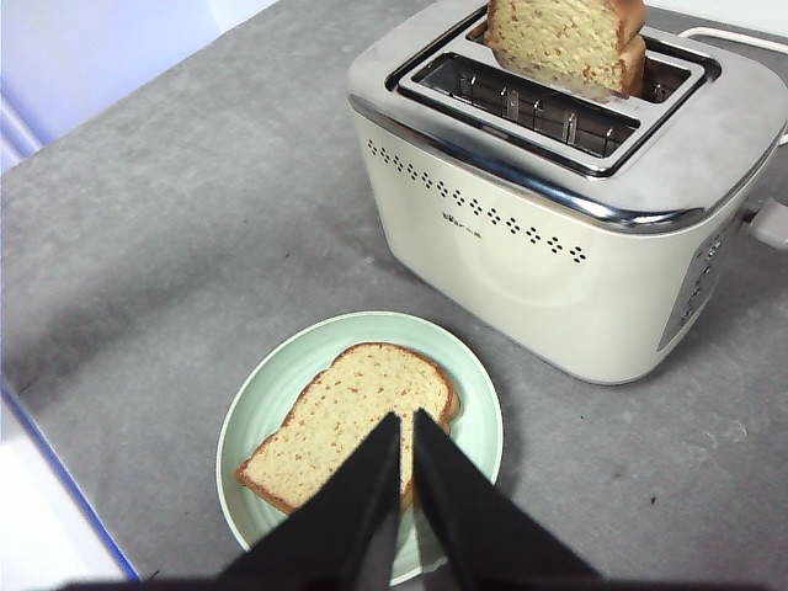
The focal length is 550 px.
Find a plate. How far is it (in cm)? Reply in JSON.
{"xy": [261, 405], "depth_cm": 41.8}
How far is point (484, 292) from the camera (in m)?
0.394
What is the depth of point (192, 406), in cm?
44.9
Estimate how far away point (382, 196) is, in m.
0.418
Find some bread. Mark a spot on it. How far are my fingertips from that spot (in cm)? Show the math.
Where the fingertips would meet: at (408, 427), depth: about 12.3 cm
Bread: at (575, 43), depth: about 33.2 cm
Ahead = object depth - fingertip depth = 33.2 - 12.3 = 20.9 cm
Right of the fingertips: about 10.1 cm
Down from the fingertips: about -17.9 cm
Distance = sqrt(ahead^2 + right^2 + down^2) = sqrt(20.9^2 + 10.1^2 + (-17.9)^2) = 29.3 cm
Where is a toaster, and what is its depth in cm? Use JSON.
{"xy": [573, 216], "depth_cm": 27.8}
